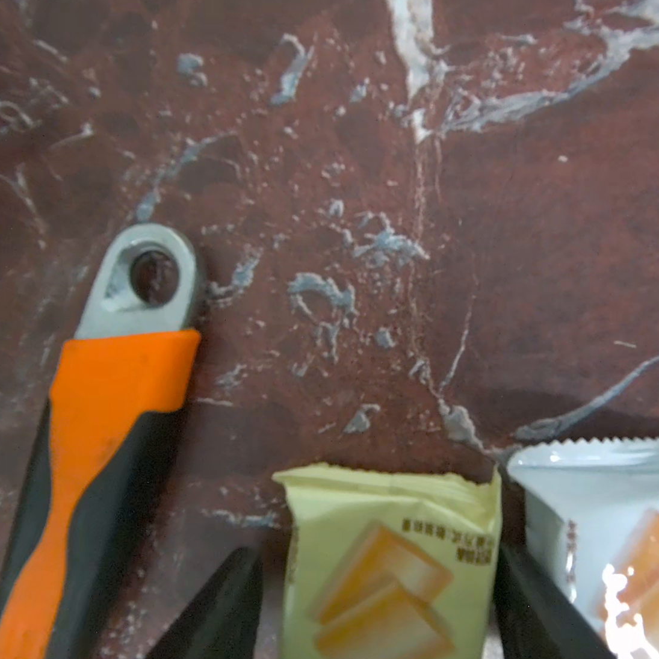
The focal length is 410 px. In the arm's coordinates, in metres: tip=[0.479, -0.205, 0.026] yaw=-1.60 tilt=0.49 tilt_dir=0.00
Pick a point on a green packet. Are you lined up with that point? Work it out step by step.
Green packet: pixel (392, 559)
Spot straight below the gripper: (377, 562)
Gap right in the image ≈ 0.004 m
Gap up in the image ≈ 0.006 m
Image right, in the arm's axes = (cos(yaw), sin(yaw)) = (cos(-1.60), sin(-1.60)) = (-0.029, -1.000)
Image up, in the arm's axes = (-sin(yaw), cos(yaw)) = (1.000, -0.029)
Move = gap right × image right + gap up × image up = 0.004 × (-0.029, -1.000) + 0.006 × (1.000, -0.029) = (0.006, -0.004) m
Goal = tip + move = (0.479, -0.205) + (0.006, -0.004) = (0.485, -0.209) m
Length of the move = √(0.006² + (-0.004)²) = 0.007 m
Lined up (within 0.02 m)? 0.007 < 0.02, so yes
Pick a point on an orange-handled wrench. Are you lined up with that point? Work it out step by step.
Orange-handled wrench: pixel (107, 436)
Spot straight below the gripper: (377, 562)
Gap right in the image ≈ -0.059 m
Gap up in the image ≈ 0.030 m
Image right, in the arm's axes = (cos(yaw), sin(yaw)) = (cos(-1.60), sin(-1.60)) = (-0.029, -1.000)
Image up, in the arm's axes = (-sin(yaw), cos(yaw)) = (1.000, -0.029)
Move = gap right × image right + gap up × image up = -0.059 × (-0.029, -1.000) + 0.030 × (1.000, -0.029) = (0.032, 0.058) m
Goal = tip + move = (0.479, -0.205) + (0.032, 0.058) = (0.511, -0.147) m
Length of the move = √(0.032² + 0.058²) = 0.066 m
Lined up (within 0.02 m)? 0.066 ≥ 0.02, so no
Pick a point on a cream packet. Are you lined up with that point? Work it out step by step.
Cream packet: pixel (649, 517)
Spot straight below the gripper: (377, 562)
Gap right in the image ≈ 0.057 m
Gap up in the image ≈ 0.015 m
Image right, in the arm's axes = (cos(yaw), sin(yaw)) = (cos(-1.60), sin(-1.60)) = (-0.029, -1.000)
Image up, in the arm's axes = (-sin(yaw), cos(yaw)) = (1.000, -0.029)
Move = gap right × image right + gap up × image up = 0.057 × (-0.029, -1.000) + 0.015 × (1.000, -0.029) = (0.013, -0.057) m
Goal = tip + move = (0.479, -0.205) + (0.013, -0.057) = (0.492, -0.262) m
Length of the move = √(0.013² + (-0.057)²) = 0.058 m
Lined up (within 0.02 m)? 0.058 ≥ 0.02, so no
